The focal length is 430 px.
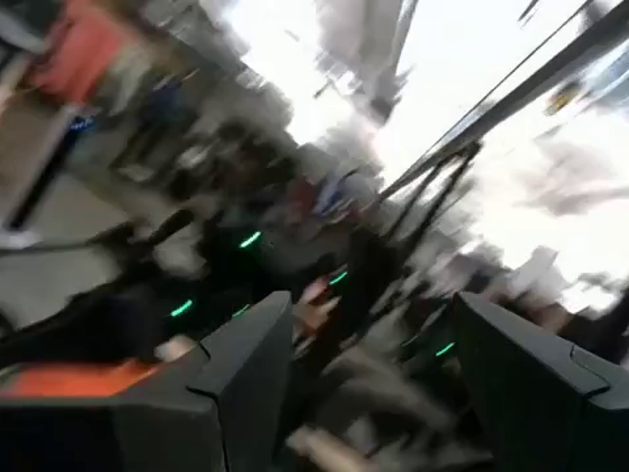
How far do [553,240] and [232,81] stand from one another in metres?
3.682

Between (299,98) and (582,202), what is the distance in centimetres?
281.6

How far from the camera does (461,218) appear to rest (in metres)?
3.219

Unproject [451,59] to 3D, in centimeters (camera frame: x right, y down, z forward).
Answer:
(89.0, -114.3, 270.4)

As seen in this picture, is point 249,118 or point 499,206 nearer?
point 499,206

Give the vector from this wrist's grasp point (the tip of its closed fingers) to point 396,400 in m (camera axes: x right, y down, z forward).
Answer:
(0.368, 0.750, 1.848)

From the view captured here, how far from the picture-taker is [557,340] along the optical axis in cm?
7.4

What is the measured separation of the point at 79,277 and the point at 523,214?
311.7 centimetres

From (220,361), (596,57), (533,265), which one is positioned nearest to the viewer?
(220,361)

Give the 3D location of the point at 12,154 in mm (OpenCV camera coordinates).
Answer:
(-2715, -737, 3963)

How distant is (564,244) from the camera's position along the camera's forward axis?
2996mm

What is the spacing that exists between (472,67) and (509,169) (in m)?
0.917

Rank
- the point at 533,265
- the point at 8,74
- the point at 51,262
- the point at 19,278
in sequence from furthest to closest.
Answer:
1. the point at 8,74
2. the point at 533,265
3. the point at 51,262
4. the point at 19,278

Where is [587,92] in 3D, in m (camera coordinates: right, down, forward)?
(1.530, -0.803, 2.276)

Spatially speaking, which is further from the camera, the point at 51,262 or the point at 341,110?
the point at 341,110

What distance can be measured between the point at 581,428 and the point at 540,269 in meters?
3.387

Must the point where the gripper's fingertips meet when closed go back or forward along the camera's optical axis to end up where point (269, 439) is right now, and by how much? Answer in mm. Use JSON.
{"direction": "back", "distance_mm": 25}

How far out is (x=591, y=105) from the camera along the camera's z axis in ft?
7.659

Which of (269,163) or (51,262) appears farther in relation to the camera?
(269,163)

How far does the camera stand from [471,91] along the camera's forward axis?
2735mm

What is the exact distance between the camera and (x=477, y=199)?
3.185m

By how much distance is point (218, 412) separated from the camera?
0.058 m

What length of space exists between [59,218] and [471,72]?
126.03 inches

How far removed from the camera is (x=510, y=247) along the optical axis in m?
3.108

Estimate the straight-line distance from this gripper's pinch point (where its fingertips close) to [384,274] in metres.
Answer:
0.558

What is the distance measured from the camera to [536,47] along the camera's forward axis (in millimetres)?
2026

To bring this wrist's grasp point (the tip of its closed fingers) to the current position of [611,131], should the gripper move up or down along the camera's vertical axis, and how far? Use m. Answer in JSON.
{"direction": "up", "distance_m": 0.635}
